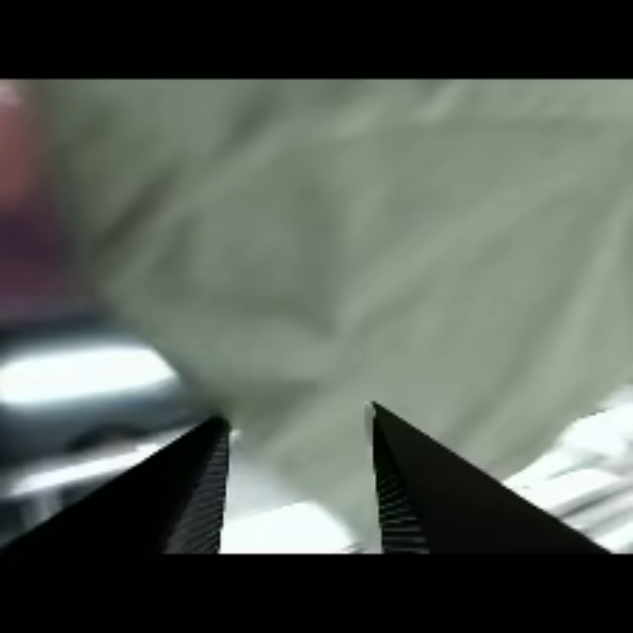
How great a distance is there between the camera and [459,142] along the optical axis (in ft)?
0.60

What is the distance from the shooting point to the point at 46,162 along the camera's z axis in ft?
0.44

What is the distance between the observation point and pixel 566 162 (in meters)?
0.21

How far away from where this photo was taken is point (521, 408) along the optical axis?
0.27 metres

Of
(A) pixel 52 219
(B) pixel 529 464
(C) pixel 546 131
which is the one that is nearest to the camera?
(A) pixel 52 219

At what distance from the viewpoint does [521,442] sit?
0.29 meters

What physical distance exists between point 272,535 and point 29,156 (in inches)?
6.26

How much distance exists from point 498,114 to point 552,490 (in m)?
0.22

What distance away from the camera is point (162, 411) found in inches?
7.21

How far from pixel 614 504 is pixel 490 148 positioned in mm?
285

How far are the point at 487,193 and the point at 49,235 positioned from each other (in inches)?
4.86

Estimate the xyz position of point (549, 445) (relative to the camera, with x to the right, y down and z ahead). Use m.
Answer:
(0.113, 0.052, 0.302)

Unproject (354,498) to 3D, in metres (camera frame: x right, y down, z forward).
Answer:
(0.022, 0.064, 0.253)

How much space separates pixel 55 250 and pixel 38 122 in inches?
1.08

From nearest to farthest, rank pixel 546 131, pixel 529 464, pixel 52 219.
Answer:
1. pixel 52 219
2. pixel 546 131
3. pixel 529 464

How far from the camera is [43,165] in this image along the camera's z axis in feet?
0.44

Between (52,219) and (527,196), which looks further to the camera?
(527,196)

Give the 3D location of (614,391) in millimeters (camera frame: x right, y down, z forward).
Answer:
(140, 28, 298)

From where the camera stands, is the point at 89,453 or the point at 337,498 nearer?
the point at 89,453

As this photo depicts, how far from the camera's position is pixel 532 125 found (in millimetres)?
193

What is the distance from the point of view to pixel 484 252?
21.3cm

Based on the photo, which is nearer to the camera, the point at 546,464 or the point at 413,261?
the point at 413,261

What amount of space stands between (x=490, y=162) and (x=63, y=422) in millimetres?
135
